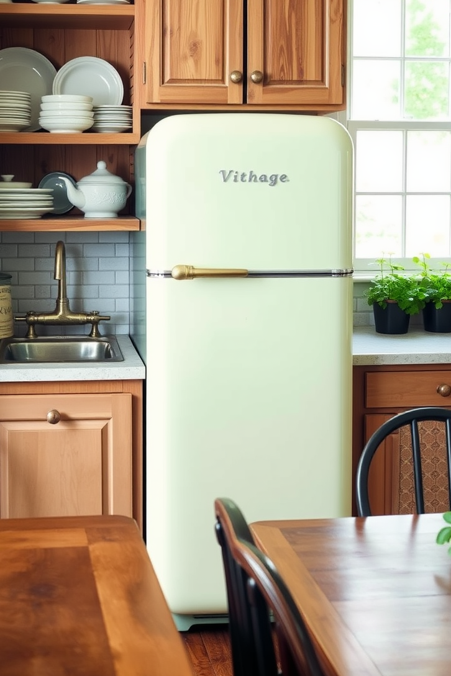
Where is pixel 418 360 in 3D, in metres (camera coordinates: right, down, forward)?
(0.62, 0.07, 3.16)

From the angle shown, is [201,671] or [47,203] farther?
[47,203]

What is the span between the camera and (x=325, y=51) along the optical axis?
10.8 ft

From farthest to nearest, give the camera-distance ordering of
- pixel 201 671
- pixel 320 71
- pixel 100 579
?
pixel 320 71 > pixel 201 671 > pixel 100 579

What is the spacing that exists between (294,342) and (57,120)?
1.15 m

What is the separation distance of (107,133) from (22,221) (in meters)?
0.45

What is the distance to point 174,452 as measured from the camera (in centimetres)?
290

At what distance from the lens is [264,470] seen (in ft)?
9.66

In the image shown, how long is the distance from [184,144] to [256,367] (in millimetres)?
680

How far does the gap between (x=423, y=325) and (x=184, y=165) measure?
1343mm

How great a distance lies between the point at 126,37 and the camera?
3.57m

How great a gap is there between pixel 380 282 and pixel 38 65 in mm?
1470

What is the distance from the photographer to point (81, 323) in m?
3.48

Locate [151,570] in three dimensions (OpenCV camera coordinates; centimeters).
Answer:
(-12, 36, 155)

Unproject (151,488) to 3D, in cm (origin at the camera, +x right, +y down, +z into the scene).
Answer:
(-22, 45, 298)

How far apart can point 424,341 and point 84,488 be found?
1.26m

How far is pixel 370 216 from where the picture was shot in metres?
3.79

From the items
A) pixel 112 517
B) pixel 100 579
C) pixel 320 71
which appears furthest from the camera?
pixel 320 71

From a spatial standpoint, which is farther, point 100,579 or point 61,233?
point 61,233

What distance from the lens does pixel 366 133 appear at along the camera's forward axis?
3760 millimetres

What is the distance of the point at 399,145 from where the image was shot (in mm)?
3787

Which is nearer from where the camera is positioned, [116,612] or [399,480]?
[116,612]

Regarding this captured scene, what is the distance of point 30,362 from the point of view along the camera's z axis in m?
3.08
